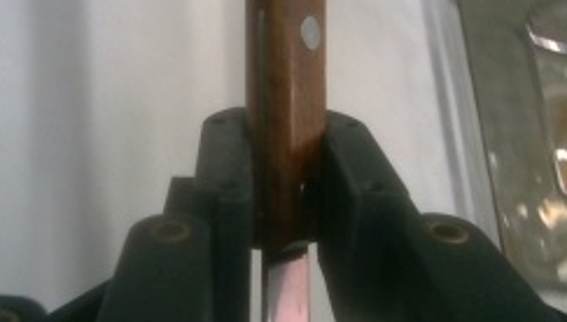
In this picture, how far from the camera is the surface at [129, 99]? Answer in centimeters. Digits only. 13.9
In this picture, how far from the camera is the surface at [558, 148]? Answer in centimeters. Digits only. 21.3
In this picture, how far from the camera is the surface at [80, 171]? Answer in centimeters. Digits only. 12.8
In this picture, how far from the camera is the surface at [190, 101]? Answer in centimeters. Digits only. 15.1
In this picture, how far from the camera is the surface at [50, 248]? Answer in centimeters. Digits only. 12.1
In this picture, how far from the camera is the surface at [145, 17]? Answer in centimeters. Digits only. 14.6
